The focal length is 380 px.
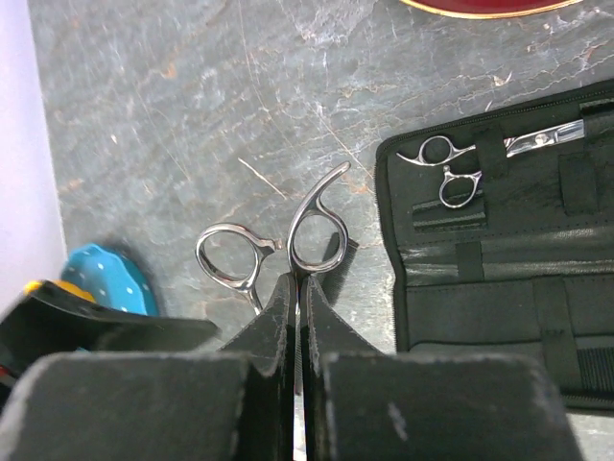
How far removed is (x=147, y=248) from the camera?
47.8 centimetres

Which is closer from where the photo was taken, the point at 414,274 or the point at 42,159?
the point at 414,274

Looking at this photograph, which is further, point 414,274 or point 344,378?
point 414,274

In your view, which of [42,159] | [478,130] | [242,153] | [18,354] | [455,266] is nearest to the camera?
[18,354]

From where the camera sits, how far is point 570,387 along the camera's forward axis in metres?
0.245

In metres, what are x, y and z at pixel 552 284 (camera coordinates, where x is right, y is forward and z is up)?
(0.173, 0.261, -0.037)

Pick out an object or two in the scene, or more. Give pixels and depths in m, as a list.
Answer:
- blue dish [106, 279]: 0.511 m

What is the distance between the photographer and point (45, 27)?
0.510 m

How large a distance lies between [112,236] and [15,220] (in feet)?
0.629

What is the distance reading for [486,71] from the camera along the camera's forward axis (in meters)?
0.272

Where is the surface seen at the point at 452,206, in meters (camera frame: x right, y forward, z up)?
(0.111, 0.282, 0.019)

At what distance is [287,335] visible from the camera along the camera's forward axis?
0.291 ft

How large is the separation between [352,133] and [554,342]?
0.219 metres

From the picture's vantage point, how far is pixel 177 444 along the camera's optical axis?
2.9 cm

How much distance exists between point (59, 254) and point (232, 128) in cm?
42.3

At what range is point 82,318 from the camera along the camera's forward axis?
0.794 feet

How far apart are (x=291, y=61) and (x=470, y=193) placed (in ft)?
0.649

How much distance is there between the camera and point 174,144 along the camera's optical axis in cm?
42.8
